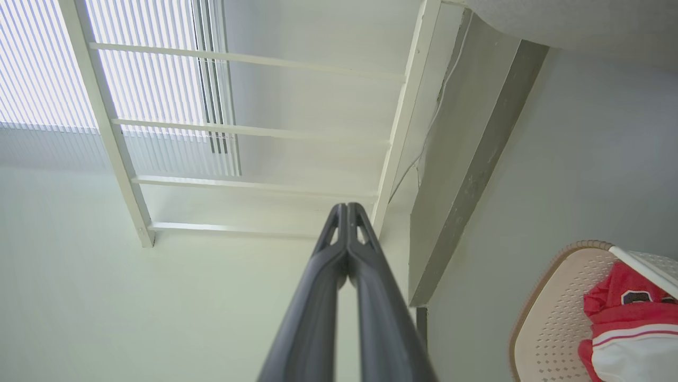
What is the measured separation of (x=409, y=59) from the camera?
661 millimetres

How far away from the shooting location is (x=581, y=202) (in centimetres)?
43.9

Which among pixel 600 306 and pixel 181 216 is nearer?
pixel 600 306

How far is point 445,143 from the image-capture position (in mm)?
802

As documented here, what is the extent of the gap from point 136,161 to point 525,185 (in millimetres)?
1216

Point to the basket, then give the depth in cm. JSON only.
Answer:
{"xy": [550, 313], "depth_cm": 38.1}

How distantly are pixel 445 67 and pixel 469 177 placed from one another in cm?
40.0

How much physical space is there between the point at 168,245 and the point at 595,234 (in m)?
1.180

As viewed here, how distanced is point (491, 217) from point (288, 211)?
2.208 ft

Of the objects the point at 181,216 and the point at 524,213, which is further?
the point at 181,216

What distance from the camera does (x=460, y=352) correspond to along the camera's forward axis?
75.7cm

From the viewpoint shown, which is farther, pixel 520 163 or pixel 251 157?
pixel 251 157

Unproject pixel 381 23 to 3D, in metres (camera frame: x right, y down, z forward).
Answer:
(0.130, -0.515, 0.796)

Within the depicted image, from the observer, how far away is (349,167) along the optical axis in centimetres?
103.6

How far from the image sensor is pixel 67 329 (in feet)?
2.692

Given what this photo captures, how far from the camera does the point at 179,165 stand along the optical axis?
0.949 metres

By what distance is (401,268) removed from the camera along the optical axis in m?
1.010

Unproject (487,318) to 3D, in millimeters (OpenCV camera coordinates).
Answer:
(379, 331, 654)
